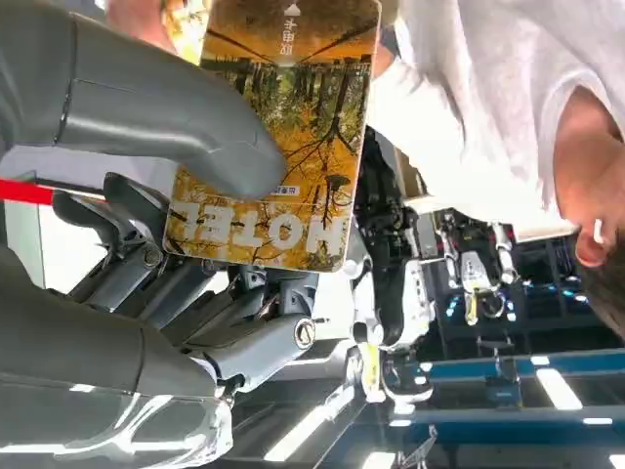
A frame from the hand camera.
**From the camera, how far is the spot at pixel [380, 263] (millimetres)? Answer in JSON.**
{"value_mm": 1890}

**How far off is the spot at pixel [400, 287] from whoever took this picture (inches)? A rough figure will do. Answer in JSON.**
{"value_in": 74}

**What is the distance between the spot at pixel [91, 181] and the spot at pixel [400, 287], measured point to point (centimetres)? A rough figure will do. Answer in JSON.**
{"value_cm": 267}

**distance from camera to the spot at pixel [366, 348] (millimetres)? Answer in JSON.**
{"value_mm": 1901}

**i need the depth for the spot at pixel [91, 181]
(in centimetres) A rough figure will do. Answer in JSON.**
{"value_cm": 328}

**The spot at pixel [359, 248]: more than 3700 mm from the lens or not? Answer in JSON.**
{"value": false}

